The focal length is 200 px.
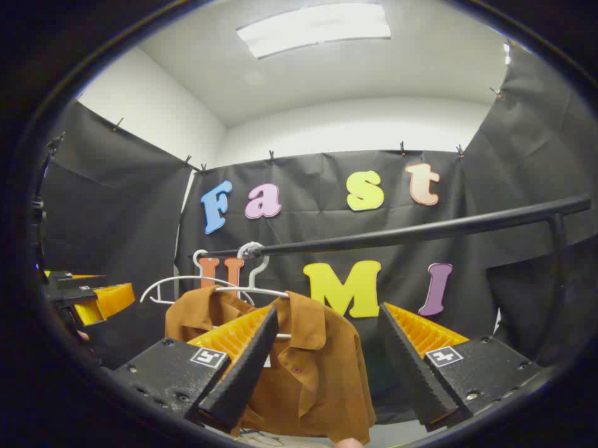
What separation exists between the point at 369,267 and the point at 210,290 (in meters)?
0.724

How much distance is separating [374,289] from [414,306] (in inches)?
8.48

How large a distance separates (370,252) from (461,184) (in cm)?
73.6

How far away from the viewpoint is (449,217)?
0.817 m

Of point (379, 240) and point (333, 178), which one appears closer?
point (379, 240)

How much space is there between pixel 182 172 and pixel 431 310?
5.744 feet

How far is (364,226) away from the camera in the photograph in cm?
94.7

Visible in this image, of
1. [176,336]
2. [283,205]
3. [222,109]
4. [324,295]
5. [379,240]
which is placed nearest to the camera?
[379,240]

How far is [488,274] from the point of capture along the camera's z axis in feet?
1.959

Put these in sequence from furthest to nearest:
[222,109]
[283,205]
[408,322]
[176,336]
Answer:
[222,109], [283,205], [176,336], [408,322]

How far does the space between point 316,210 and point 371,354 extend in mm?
865

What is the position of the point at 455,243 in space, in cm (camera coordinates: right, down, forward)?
(75.4, 10.5, 75.5)

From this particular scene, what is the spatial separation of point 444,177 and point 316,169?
784 millimetres

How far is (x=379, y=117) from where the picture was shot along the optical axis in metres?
1.710

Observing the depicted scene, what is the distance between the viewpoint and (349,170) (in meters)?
1.102

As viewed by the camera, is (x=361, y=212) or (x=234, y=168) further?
(x=234, y=168)

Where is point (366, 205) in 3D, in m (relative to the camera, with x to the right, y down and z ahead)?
(0.346, -0.113, 0.989)

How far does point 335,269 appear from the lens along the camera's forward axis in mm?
893

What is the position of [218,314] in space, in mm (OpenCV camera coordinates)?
(-161, 193, 329)

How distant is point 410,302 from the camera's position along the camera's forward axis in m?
0.739

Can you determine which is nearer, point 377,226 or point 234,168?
point 377,226

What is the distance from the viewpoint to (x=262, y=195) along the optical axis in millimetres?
1139

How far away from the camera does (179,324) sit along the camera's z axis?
293 millimetres
